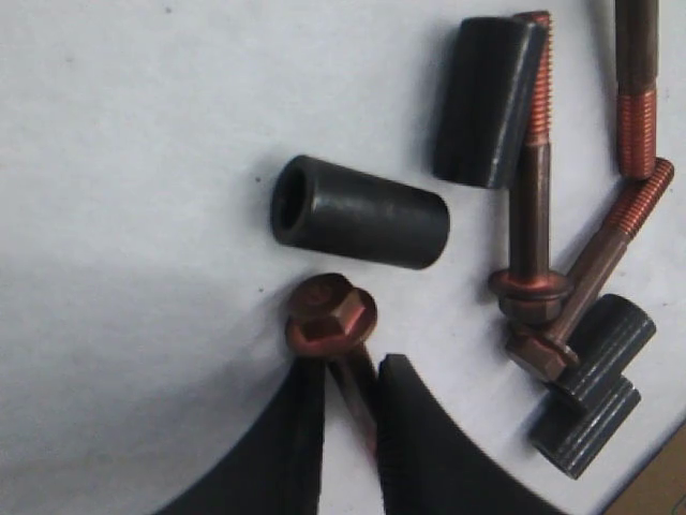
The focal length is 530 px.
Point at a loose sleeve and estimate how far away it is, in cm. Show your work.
Position in the image: (359, 210)
Edges: (273, 194), (447, 238)
Span in the image = √((447 - 273)² + (238 - 194)²) = 179 px
Physical span ≈ 3.8 cm
Depth = focal length × physical span / span in the image = 530 × 3.8 / 179 = 11.3 cm
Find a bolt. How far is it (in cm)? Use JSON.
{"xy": [330, 313], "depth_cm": 10.6}
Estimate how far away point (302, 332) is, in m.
0.11
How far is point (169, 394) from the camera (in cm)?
10.9
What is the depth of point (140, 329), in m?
0.10
